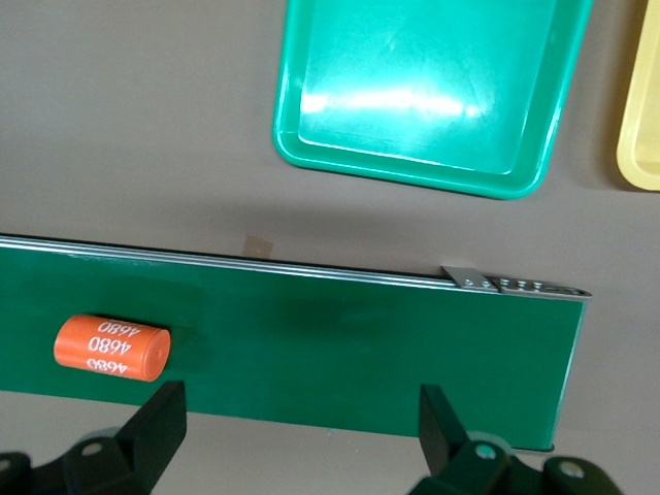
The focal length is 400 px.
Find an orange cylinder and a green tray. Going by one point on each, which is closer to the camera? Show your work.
Orange cylinder: at (106, 345), depth ≈ 33.7 cm
Green tray: at (431, 93), depth ≈ 37.2 cm
Comparison: 33.7 < 37.2
Closer to the camera: orange cylinder
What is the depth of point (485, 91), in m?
0.37
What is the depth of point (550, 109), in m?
0.35
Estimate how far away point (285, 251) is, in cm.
41.4
